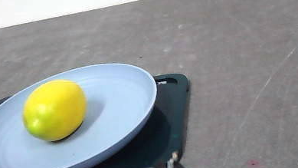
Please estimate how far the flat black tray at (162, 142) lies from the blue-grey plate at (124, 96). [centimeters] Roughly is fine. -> 10
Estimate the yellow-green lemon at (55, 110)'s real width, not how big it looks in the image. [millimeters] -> 61
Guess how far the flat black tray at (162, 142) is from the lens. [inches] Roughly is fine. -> 13
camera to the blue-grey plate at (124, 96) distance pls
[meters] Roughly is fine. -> 0.40
